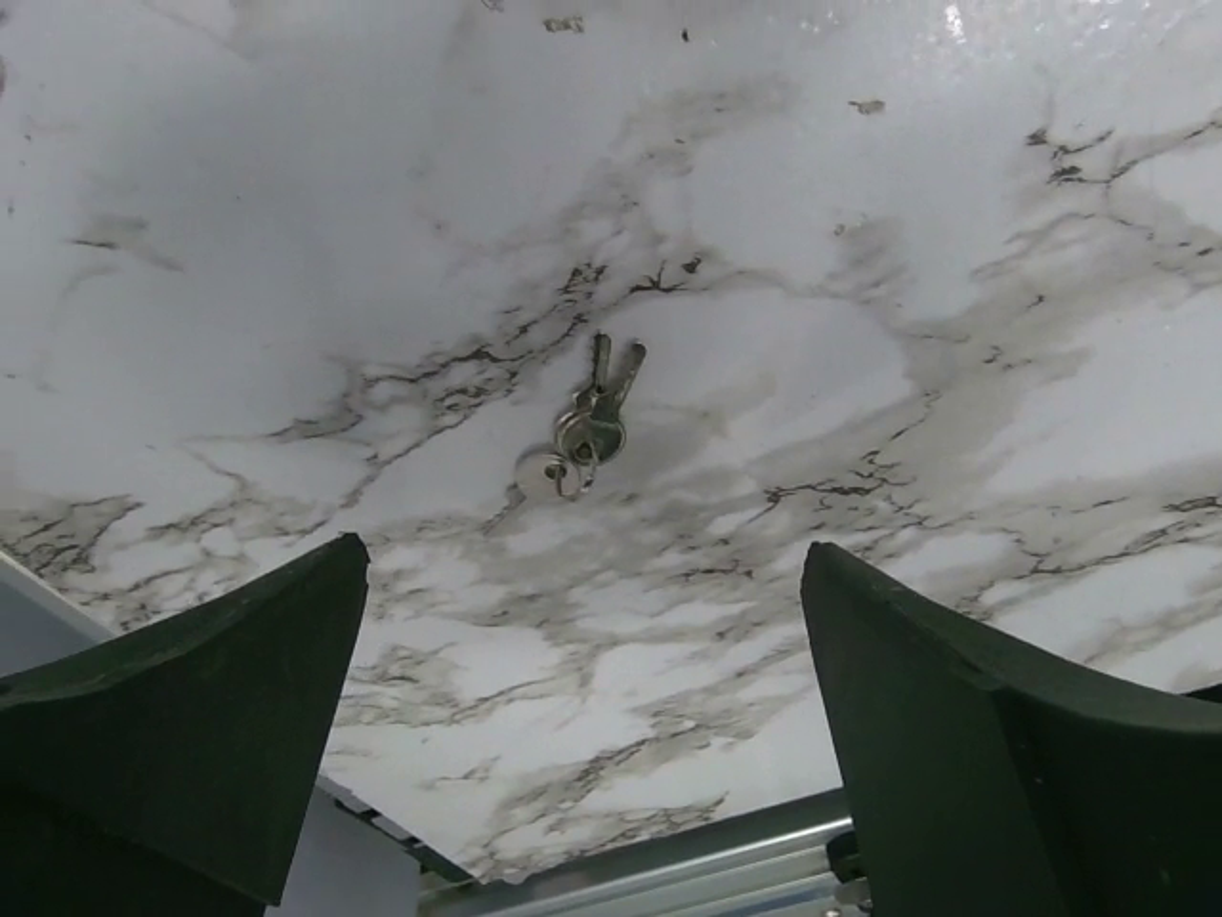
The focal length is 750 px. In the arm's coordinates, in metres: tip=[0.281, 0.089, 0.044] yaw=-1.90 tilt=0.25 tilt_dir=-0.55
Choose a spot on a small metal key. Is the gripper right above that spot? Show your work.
Small metal key: at (592, 434)
Where the gripper would land: (581, 466)
Gap right in the picture ~ 0.003 m
Gap up in the picture ~ 0.010 m
Picture right, in the arm's axes = (cos(yaw), sin(yaw)) = (cos(-1.90), sin(-1.90)) = (-0.323, -0.946)
Picture up, in the arm's axes = (-sin(yaw), cos(yaw)) = (0.946, -0.323)
Move = gap right * picture right + gap up * picture up = 0.003 * (-0.323, -0.946) + 0.010 * (0.946, -0.323) = (0.008, -0.006) m
Goal = tip + move = (0.281, 0.089) + (0.008, -0.006) = (0.289, 0.083) m
Length of the move = sqrt(0.008**2 + (-0.006)**2) = 0.010 m
Lined up (within 0.02 m)? 0.010 < 0.02, so yes
